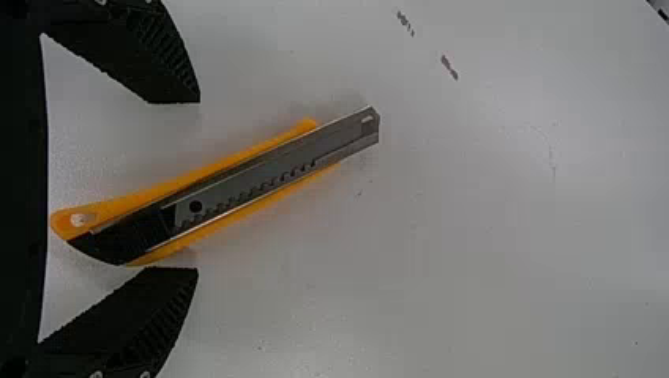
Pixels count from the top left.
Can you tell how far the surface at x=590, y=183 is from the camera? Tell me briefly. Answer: Maybe 0.22 m.
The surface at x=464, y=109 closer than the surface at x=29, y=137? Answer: No
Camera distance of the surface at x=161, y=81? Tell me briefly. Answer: Estimated at 0.15 m.
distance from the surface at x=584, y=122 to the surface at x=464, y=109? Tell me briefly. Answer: Just about 0.09 m.
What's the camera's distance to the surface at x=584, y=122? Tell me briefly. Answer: It's 0.22 m away.
